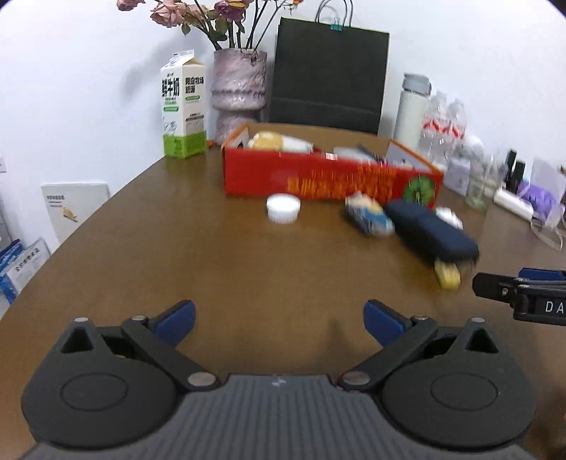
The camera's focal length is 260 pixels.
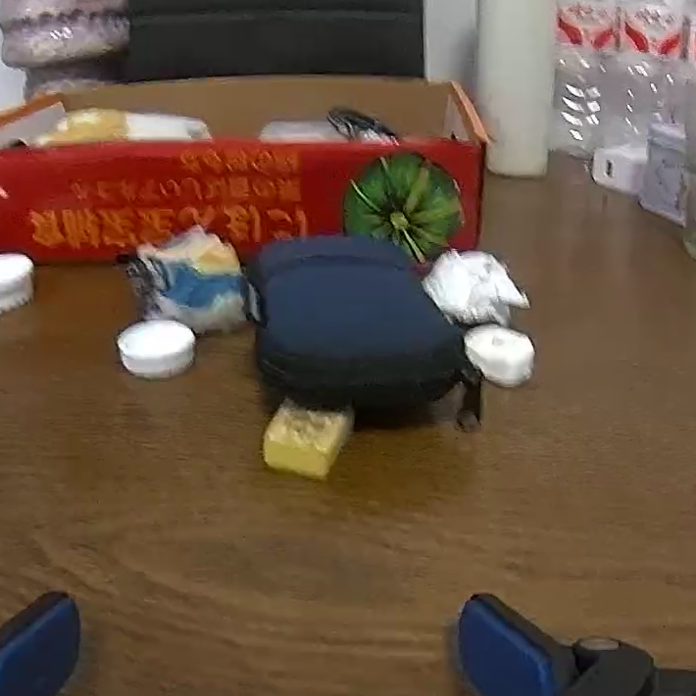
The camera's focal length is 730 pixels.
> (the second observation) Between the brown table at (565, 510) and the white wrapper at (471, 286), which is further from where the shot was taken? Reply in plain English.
The white wrapper, I'd say.
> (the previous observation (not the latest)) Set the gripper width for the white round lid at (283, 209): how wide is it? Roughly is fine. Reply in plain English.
Somewhere near 4 centimetres.
